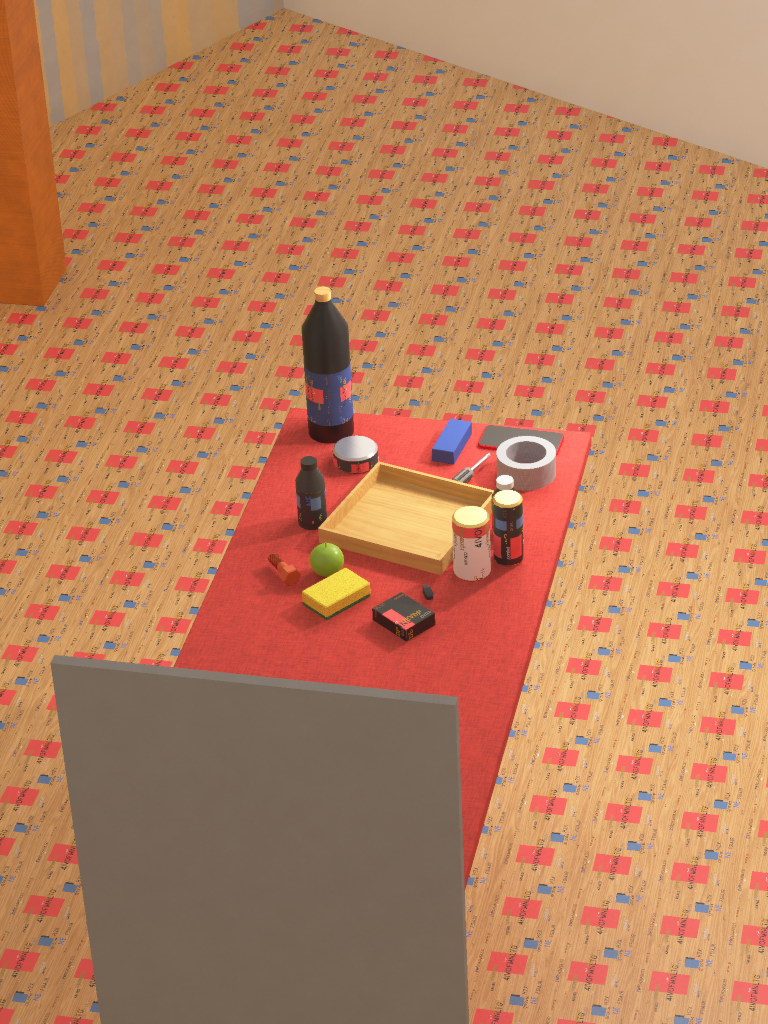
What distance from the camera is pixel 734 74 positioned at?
25.176 ft

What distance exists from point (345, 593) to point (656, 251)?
2818 mm

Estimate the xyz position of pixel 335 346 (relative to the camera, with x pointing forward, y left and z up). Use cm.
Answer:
(515.3, 9.0, 30.9)

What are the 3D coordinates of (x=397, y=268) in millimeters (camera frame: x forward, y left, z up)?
(7375, -36, 650)

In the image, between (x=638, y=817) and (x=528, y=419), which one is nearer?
(x=638, y=817)

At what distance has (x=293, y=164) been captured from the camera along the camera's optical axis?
7.89 metres

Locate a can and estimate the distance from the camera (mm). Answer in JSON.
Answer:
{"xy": [508, 528], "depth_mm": 4867}

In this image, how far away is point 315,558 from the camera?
488.7 centimetres

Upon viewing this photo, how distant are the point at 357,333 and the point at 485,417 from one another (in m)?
0.53

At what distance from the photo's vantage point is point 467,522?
4.82 m

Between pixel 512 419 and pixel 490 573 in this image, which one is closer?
pixel 490 573

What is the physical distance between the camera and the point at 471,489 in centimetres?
507.6

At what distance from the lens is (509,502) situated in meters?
4.85

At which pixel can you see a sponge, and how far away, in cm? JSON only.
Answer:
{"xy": [336, 593], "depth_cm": 482.3}

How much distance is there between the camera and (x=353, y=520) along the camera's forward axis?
505.1cm

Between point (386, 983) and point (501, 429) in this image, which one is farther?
point (501, 429)

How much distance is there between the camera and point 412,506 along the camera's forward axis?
508.0 cm

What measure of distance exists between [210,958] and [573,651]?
1.78 meters

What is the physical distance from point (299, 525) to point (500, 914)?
0.88 meters
